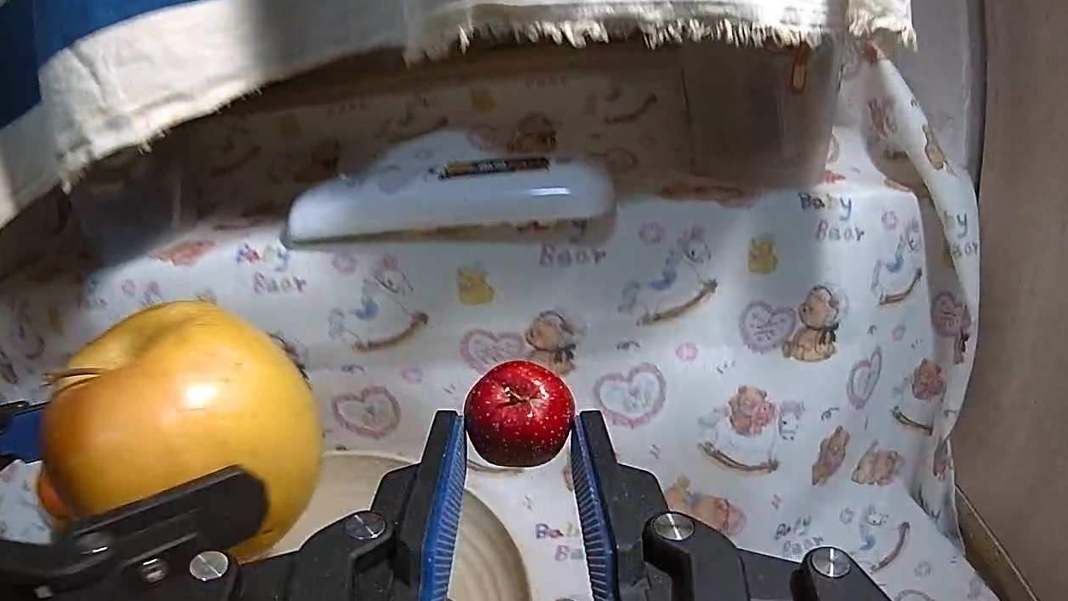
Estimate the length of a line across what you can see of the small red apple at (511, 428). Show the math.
Real span ~ 2.6 cm
Edge pixels: (493, 464), (543, 366)
Span in pixels = sqrt((543 - 493)**2 + (464 - 366)**2) = 110 px
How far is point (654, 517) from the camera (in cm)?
7.9
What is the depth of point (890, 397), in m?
0.23
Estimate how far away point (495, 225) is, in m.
0.21
